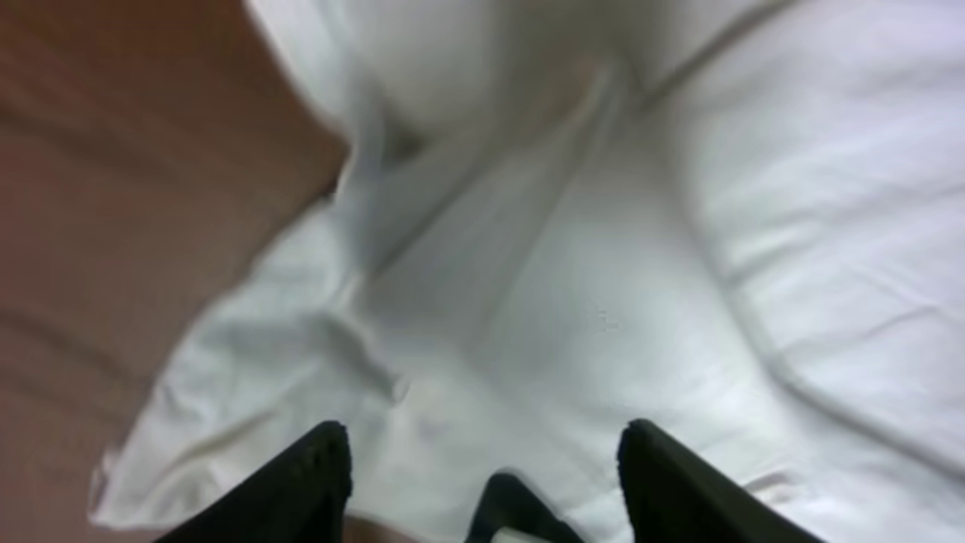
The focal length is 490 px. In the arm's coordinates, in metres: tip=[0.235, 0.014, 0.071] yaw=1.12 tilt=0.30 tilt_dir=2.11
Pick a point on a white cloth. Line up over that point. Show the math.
White cloth: pixel (487, 309)
Spot straight below the gripper: (444, 319)
Offset right in the picture ≈ 0.017 m
Offset up in the picture ≈ 0.002 m
Picture right, in the arm's axes = (cos(yaw), sin(yaw)) = (cos(1.12), sin(1.12)) = (0.436, 0.900)
Picture up, in the arm's axes = (-sin(yaw), cos(yaw)) = (-0.900, 0.436)
Move = offset right · picture right + offset up · picture up = 0.017 · (0.436, 0.900) + 0.002 · (-0.900, 0.436) = (0.006, 0.016) m
New position = tip + move = (0.235, 0.014) + (0.006, 0.016) = (0.241, 0.030) m
Length of the move = √(0.006² + 0.016²) = 0.017 m
Lined up already (within 0.02 m)? 0.017 < 0.02, so yes
